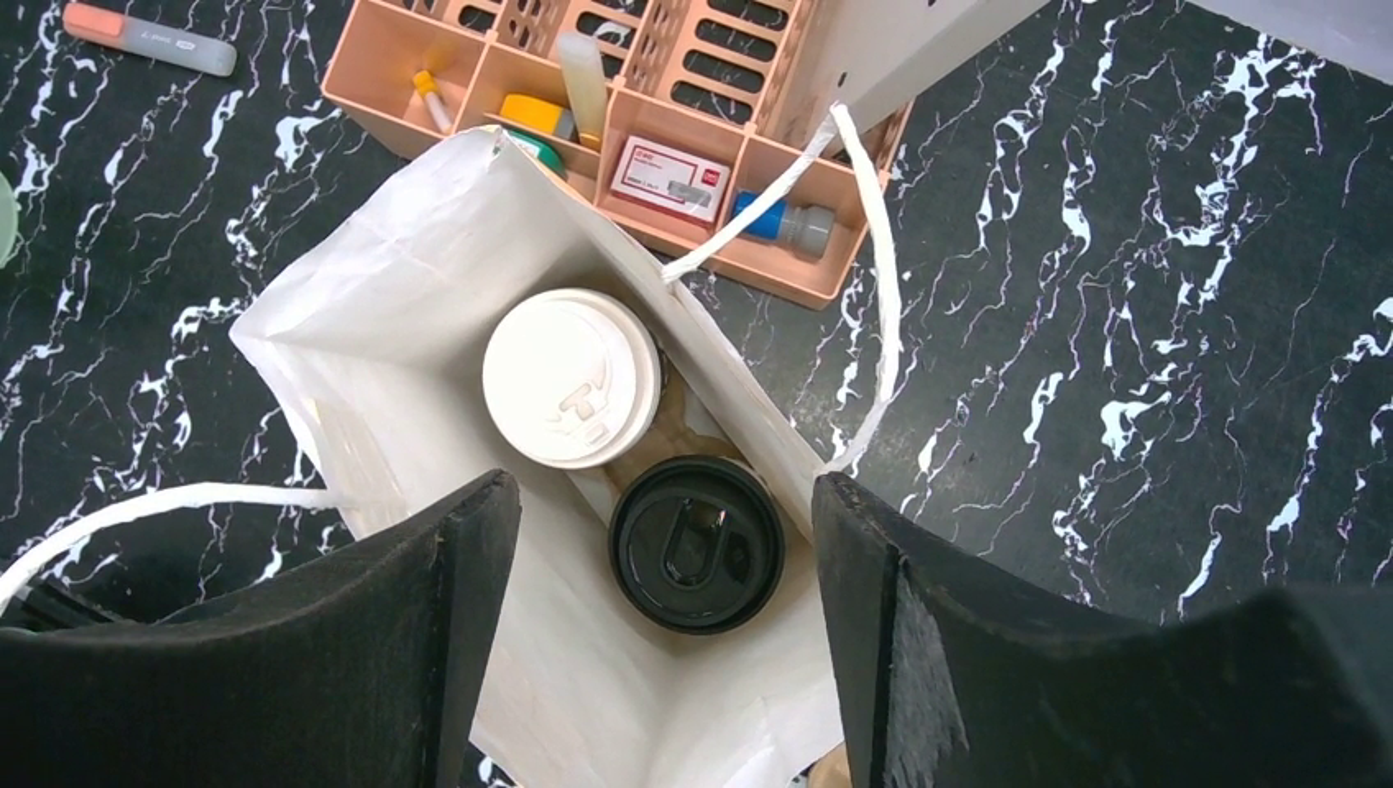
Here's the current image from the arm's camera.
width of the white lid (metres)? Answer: 0.089
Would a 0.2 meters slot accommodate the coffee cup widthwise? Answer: Yes
